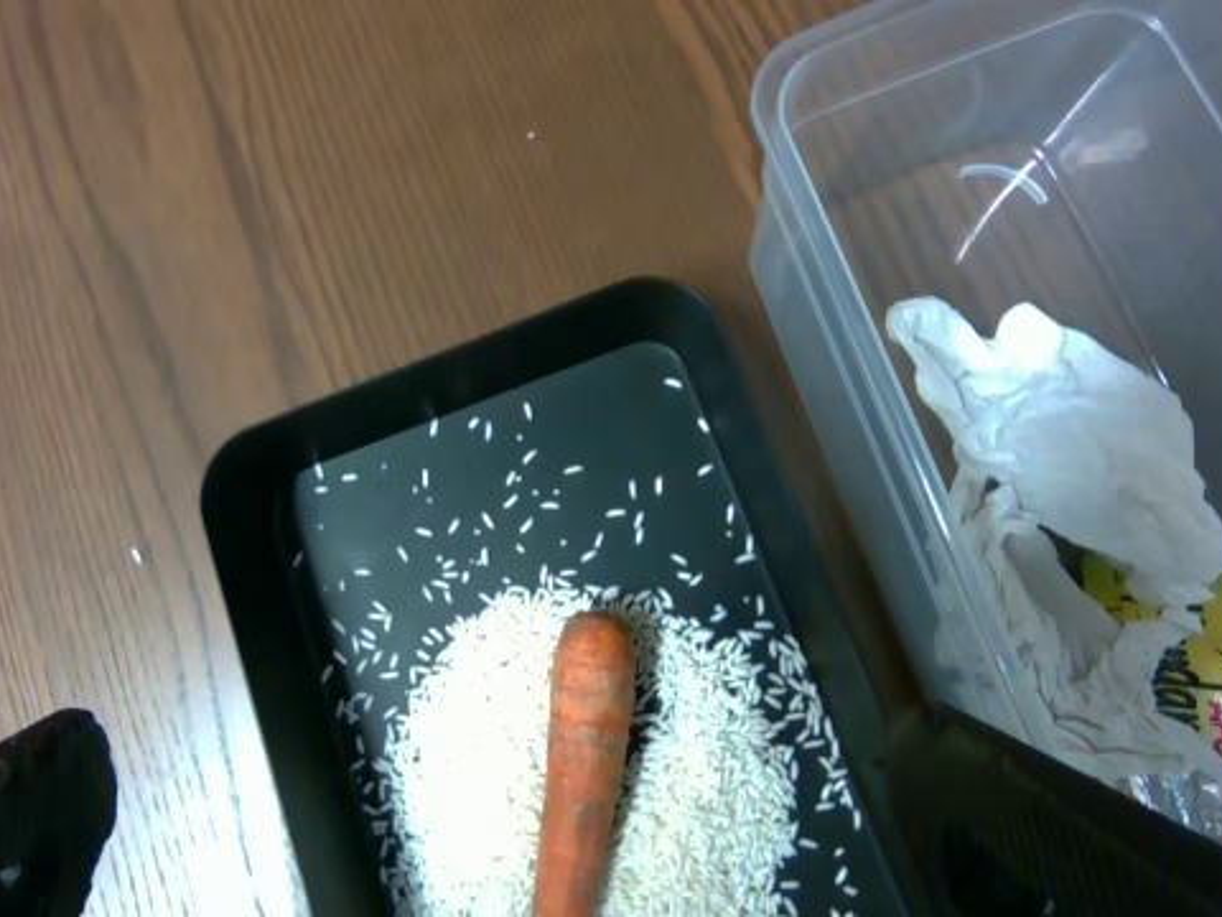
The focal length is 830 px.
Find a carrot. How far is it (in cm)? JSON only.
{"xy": [591, 714], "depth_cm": 26.6}
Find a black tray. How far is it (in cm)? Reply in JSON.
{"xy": [301, 523], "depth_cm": 31.9}
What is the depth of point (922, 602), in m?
0.25
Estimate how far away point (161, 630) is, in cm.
32.7
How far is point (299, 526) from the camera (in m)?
0.32
